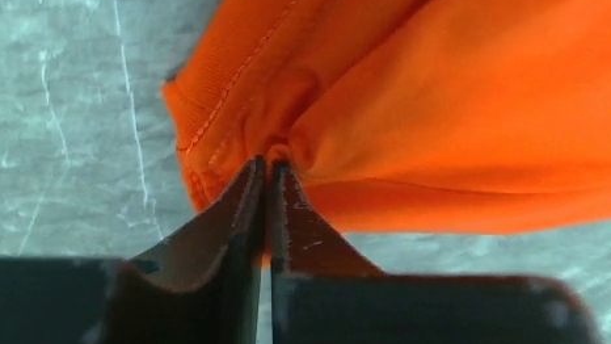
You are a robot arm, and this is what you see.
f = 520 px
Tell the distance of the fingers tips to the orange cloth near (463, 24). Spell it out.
sixty-eight millimetres

